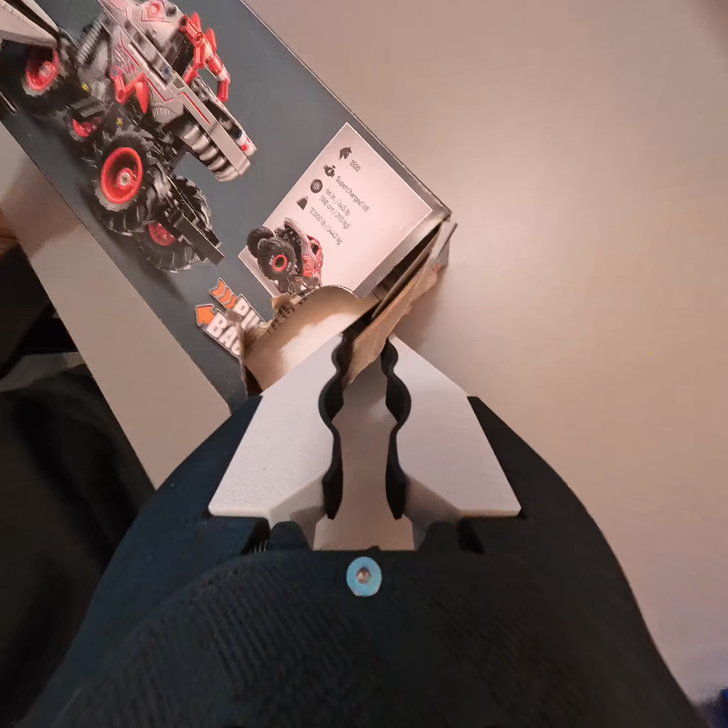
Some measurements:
1. what depth is the spot at pixel (131, 322) at
Report lengths in mm.
286 millimetres
2. what depth is the spot at pixel (44, 345) at
Report lengths in mm.
415 millimetres
3. what depth is the spot at pixel (98, 333) at
Report lengths in mm.
298 millimetres
4. what depth is the spot at pixel (47, 351) at
Report lengths in mm.
426 millimetres
5. what depth is the spot at pixel (52, 286) at
Report lengths in mm.
308 millimetres
